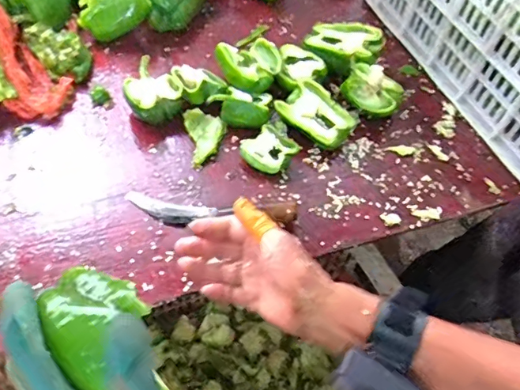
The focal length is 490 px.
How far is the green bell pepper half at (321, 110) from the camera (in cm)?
68.4
